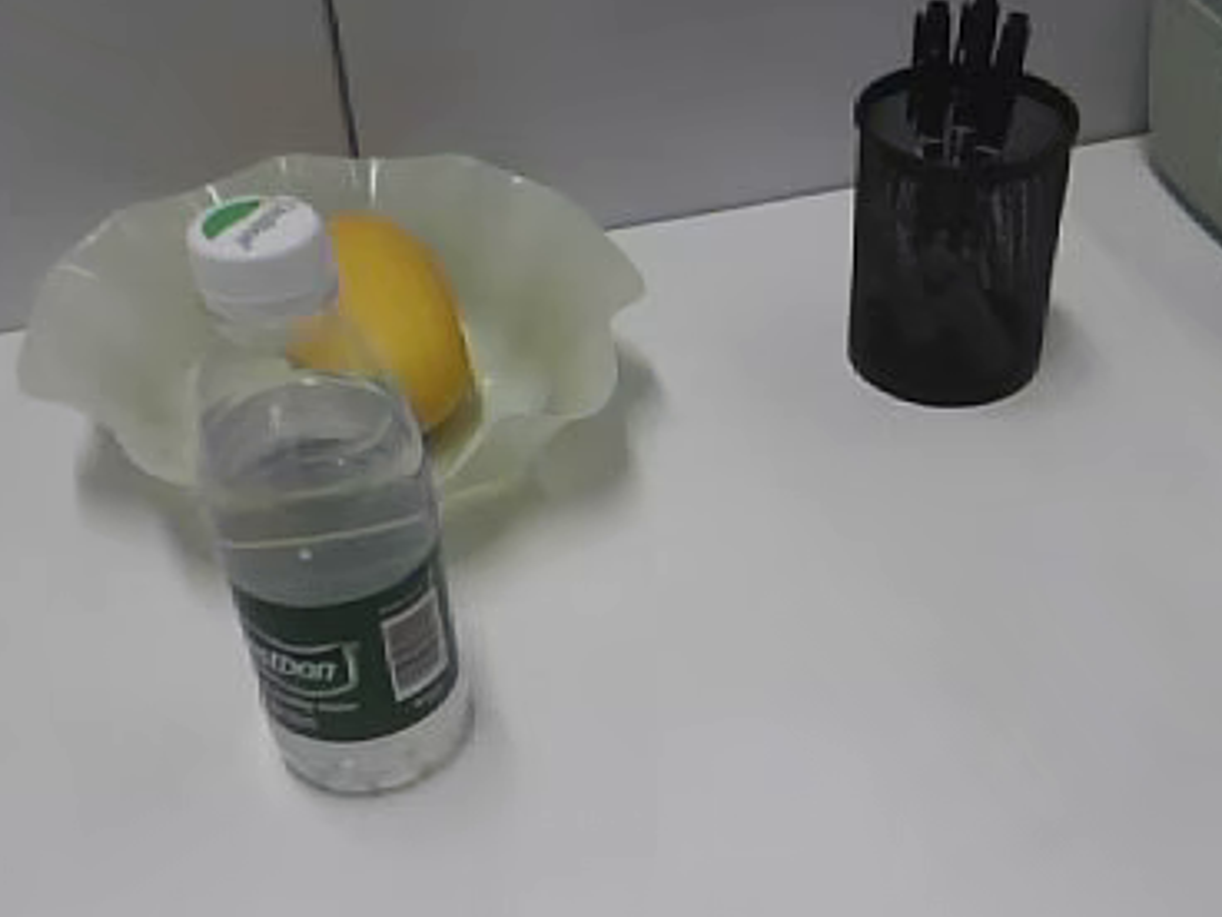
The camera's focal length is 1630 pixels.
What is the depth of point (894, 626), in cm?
54.2
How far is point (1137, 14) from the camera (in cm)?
74.8
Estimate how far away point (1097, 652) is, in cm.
53.5
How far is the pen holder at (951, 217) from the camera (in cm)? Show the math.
True span ≈ 7.3 cm
Opposite edges: (855, 236), (1055, 240)
Span in pixels = √((1055 − 855)² + (240 − 236)²) = 200 px
Depth = focal length × true span ÷ span in pixels = 1630 × 7.3 ÷ 200 = 59.5 cm
